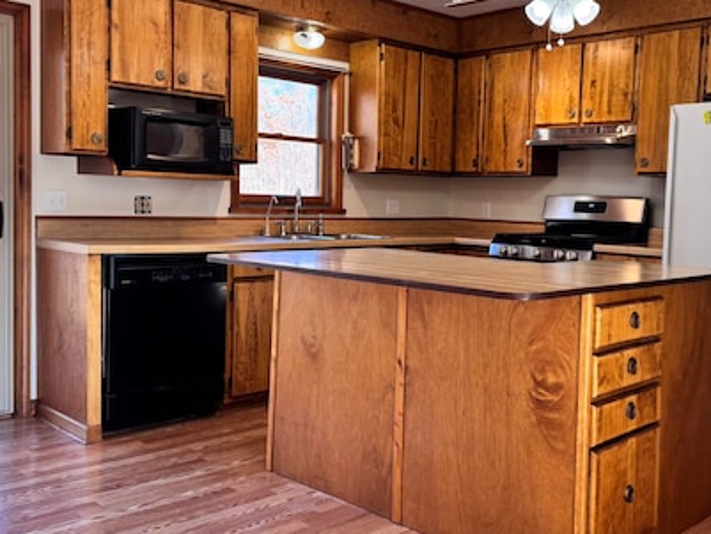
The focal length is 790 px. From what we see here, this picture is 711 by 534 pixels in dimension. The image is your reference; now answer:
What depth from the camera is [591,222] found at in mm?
5161

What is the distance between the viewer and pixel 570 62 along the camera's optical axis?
5.03 metres

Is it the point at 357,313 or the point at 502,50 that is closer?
the point at 357,313

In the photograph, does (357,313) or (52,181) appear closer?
(357,313)

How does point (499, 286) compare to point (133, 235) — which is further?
point (133, 235)

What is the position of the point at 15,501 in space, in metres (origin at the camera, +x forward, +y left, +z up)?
(3.12, 1.26, -0.87)

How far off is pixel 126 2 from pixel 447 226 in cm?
304

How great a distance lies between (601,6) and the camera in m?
4.76

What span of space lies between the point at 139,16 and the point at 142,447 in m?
2.14

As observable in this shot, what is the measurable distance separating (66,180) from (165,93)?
2.24 feet

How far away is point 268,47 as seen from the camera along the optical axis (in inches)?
197

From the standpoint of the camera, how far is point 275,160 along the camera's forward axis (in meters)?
5.27

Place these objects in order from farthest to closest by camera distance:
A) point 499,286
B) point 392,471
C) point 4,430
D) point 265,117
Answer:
point 265,117, point 4,430, point 392,471, point 499,286

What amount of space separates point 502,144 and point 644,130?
113cm

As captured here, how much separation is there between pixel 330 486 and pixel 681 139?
2.40 meters

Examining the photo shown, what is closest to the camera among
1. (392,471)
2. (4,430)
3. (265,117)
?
(392,471)

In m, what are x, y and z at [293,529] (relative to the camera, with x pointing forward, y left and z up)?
(2.83, 0.21, -0.92)

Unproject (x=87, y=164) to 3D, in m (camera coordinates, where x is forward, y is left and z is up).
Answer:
(4.31, 1.39, 0.54)

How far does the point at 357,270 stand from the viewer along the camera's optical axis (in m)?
2.69

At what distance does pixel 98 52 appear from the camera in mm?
4040

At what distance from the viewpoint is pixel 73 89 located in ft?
13.1

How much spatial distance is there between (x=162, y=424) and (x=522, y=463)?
7.39 feet

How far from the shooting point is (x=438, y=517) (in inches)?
107
